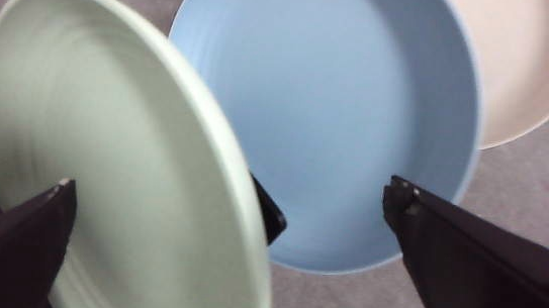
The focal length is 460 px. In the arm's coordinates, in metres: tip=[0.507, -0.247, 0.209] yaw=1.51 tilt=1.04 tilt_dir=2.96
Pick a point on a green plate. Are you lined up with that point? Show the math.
Green plate: at (105, 162)
Where the gripper would land, going straight down: (215, 236)
Gap right in the image ≈ -0.046 m
Gap up in the image ≈ 0.049 m
Image right, in the arm's axes = (cos(yaw), sin(yaw)) = (cos(1.51), sin(1.51)) = (0.061, 0.998)
Image up, in the arm's axes = (-sin(yaw), cos(yaw)) = (-0.998, 0.061)
Move = gap right × image right + gap up × image up = -0.046 × (0.061, 0.998) + 0.049 × (-0.998, 0.061) = (-0.052, -0.043) m
New position = tip + move = (0.507, -0.247) + (-0.052, -0.043) = (0.455, -0.290) m
Distance to move = √((-0.052)² + (-0.043)²) = 0.067 m
Lined up (within 0.02 m)? 0.067 ≥ 0.02, so no
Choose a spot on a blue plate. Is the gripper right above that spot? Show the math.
Blue plate: at (347, 90)
Where the gripper would land, going straight down: (215, 236)
Gap right in the image ≈ 0.081 m
Gap up in the image ≈ 0.110 m
Image right, in the arm's axes = (cos(yaw), sin(yaw)) = (cos(1.51), sin(1.51)) = (0.061, 0.998)
Image up, in the arm's axes = (-sin(yaw), cos(yaw)) = (-0.998, 0.061)
Move = gap right × image right + gap up × image up = 0.081 × (0.061, 0.998) + 0.110 × (-0.998, 0.061) = (-0.105, 0.088) m
New position = tip + move = (0.507, -0.247) + (-0.105, 0.088) = (0.402, -0.159) m
Distance to move = √((-0.105)² + 0.088²) = 0.137 m
Lined up (within 0.02 m)? 0.137 ≥ 0.02, so no
